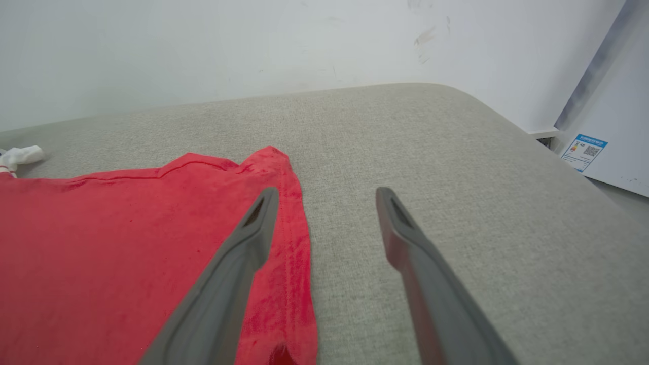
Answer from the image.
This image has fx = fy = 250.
Need depth of pixel (543,351) from the camera.
Roughly 0.124m

What distance is pixel (222,265) from the camera at?
Roughly 0.070m

I'd like to know how much farther pixel (249,36) is than pixel (75,151) from where the camera is.
Roughly 0.222m

